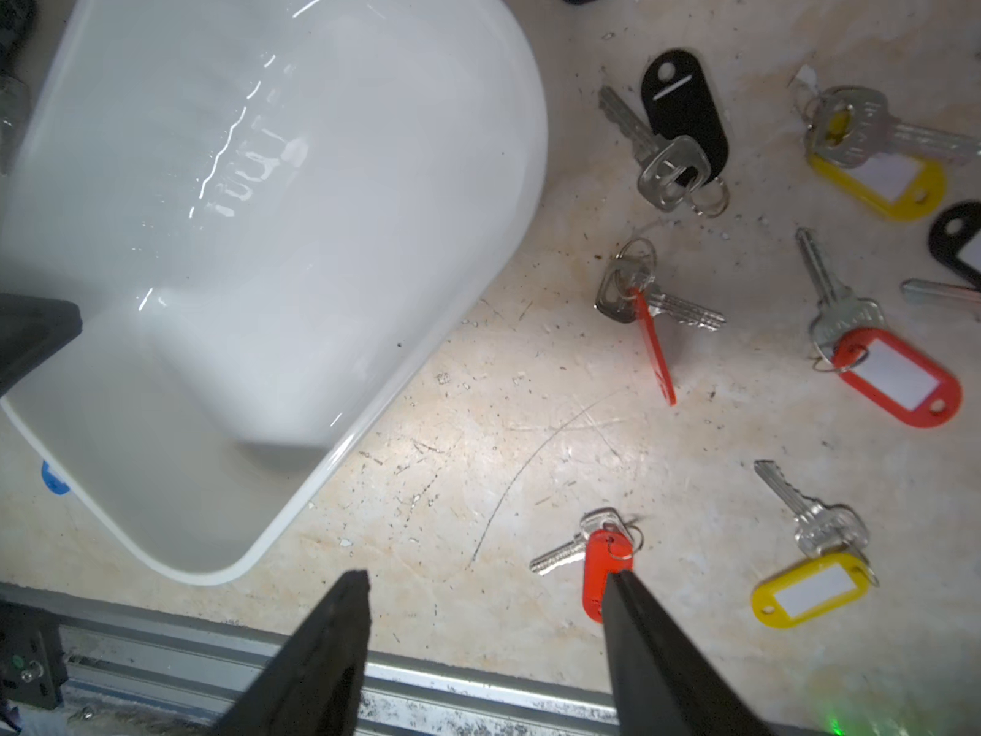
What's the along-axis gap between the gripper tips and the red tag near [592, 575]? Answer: 7.4 cm
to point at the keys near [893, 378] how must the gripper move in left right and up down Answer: Right 16.1 cm; up 1.0 cm
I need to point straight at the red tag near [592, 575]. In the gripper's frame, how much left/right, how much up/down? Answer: Right 5.7 cm; down 9.0 cm
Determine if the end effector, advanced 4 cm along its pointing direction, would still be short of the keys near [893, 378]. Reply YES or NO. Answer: YES
